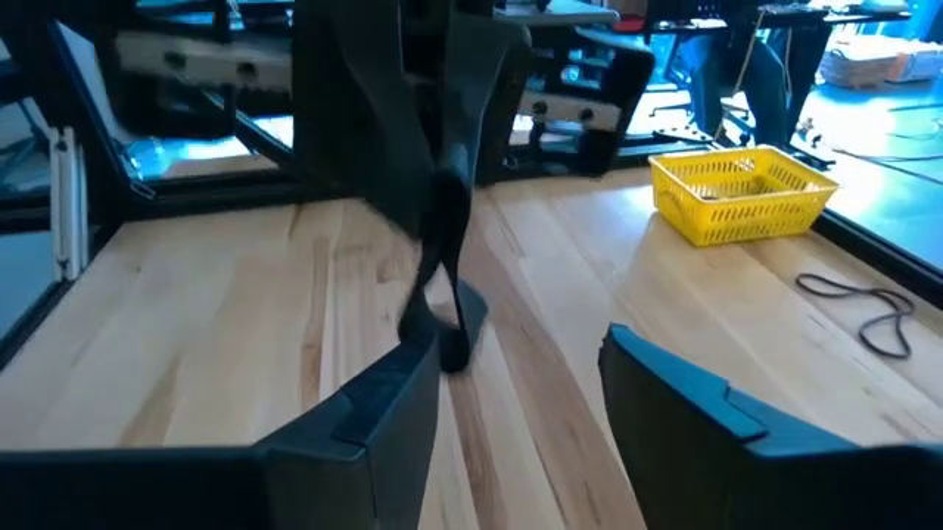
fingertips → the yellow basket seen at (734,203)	41 cm
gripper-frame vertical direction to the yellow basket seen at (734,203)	down
